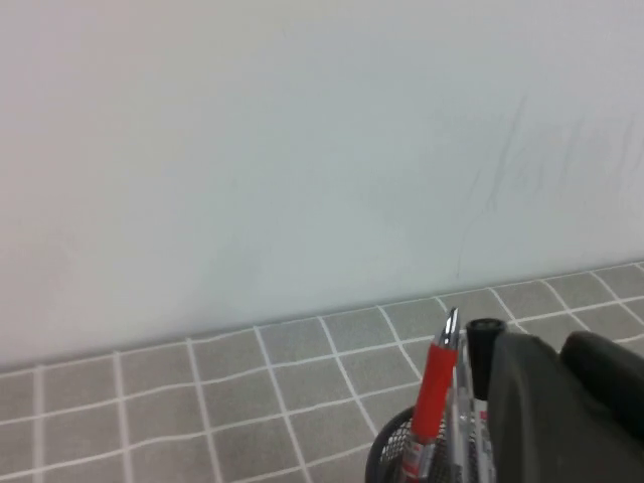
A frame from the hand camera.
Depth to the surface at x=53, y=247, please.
37.1 cm.
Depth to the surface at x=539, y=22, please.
36.3 cm.
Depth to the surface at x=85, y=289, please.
39.9 cm.
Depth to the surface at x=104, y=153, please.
34.1 cm.
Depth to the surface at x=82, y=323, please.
41.7 cm.
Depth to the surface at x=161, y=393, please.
41.0 cm.
